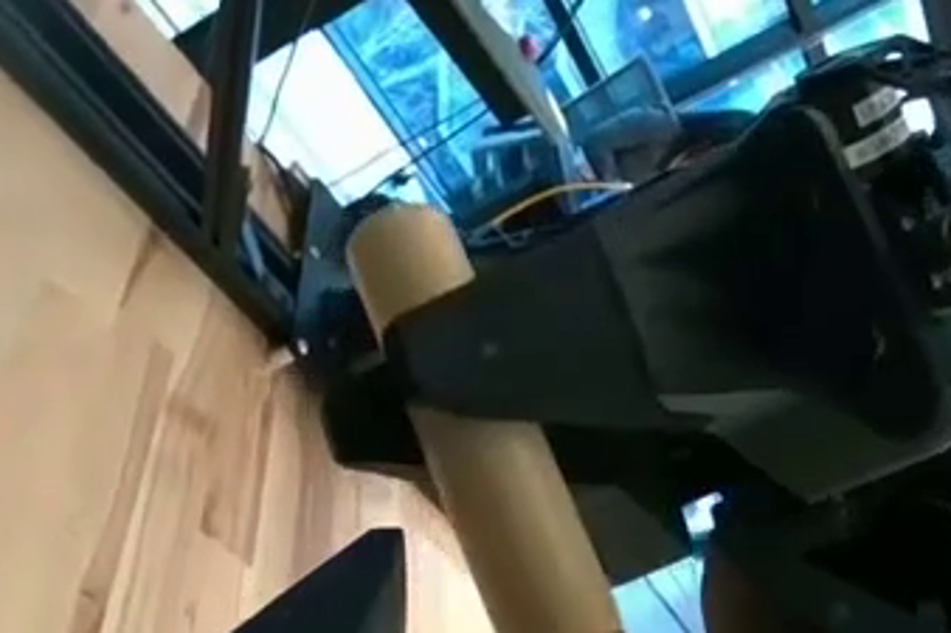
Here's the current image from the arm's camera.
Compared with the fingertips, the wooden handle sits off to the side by 0.003m to the left.
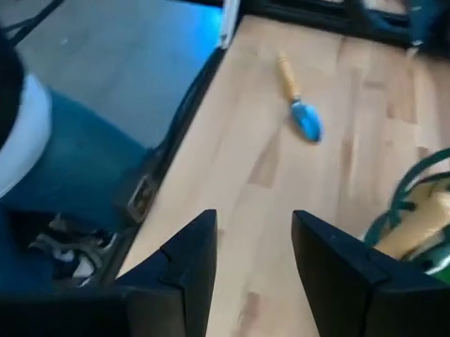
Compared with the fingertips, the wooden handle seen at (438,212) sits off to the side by 0.121m to the right.
